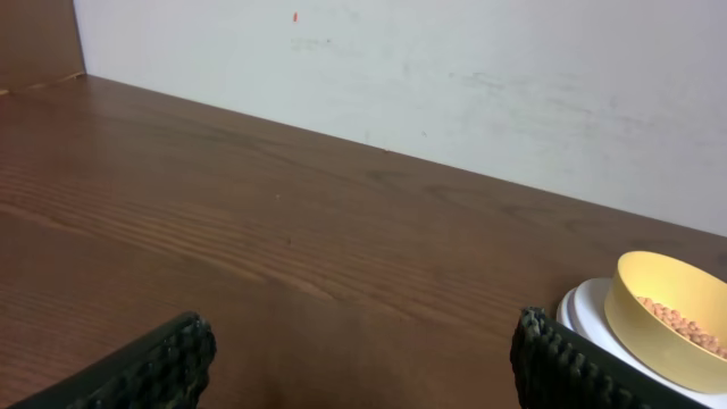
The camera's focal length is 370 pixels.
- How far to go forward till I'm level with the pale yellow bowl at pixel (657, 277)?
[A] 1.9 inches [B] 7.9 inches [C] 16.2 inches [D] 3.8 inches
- [B] 7.9 inches
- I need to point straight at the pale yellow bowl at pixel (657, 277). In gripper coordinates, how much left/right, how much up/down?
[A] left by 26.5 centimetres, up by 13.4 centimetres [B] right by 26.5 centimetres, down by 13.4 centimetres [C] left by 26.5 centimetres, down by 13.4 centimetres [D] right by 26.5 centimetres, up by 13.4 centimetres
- [B] right by 26.5 centimetres, down by 13.4 centimetres
